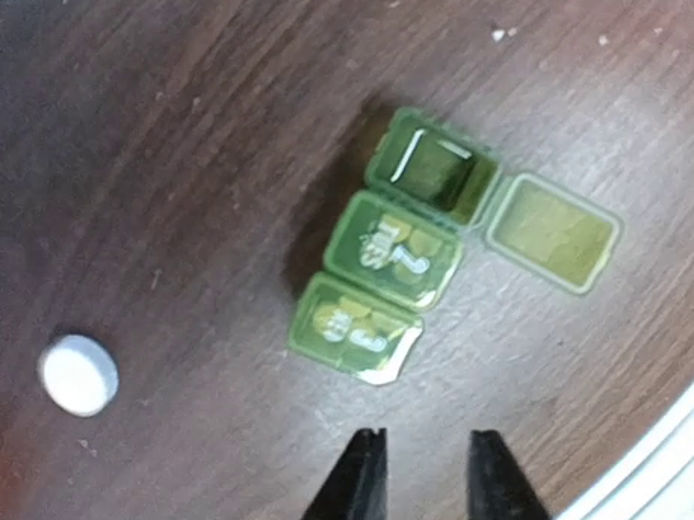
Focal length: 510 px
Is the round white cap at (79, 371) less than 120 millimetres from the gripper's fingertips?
no
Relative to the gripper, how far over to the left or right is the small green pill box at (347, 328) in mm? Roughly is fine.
left by 26 millimetres
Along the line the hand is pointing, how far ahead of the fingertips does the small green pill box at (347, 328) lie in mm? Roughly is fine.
62 millimetres
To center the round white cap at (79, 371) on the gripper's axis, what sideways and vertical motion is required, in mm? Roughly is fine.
left by 134 millimetres, down by 42 millimetres
